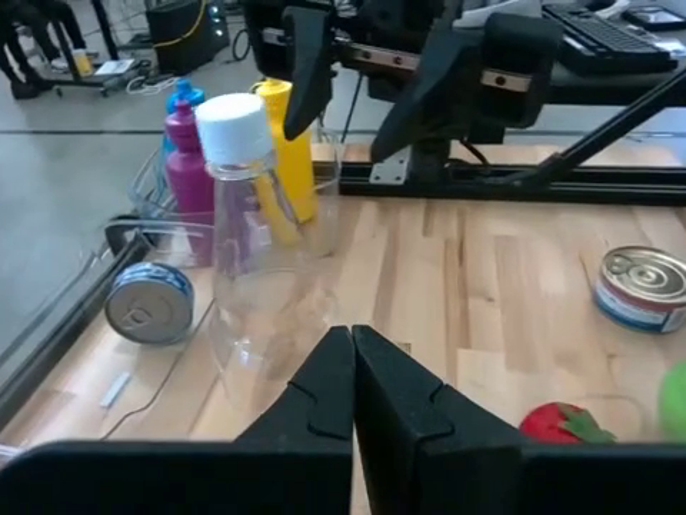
Which is the more faraway one, the strawberry at 558,422 or the white cap at 230,116? the strawberry
Say how far the white cap at 230,116 is from the bottle at 275,95. [centimetres] 37.2 cm
How wide does the white cap at 230,116 measure in centimetres? 3.1 cm
